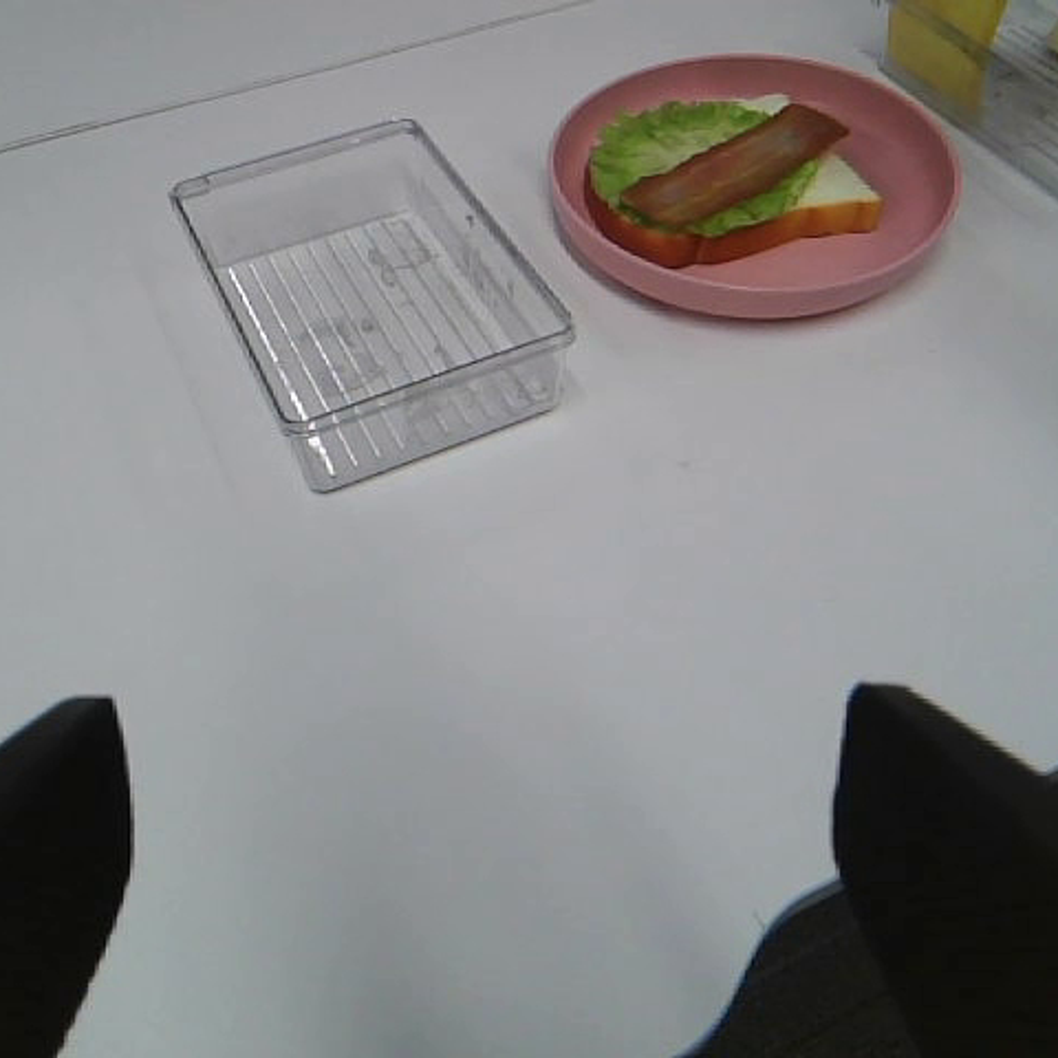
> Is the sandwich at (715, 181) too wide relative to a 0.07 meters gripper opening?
yep
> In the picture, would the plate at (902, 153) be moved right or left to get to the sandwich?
left
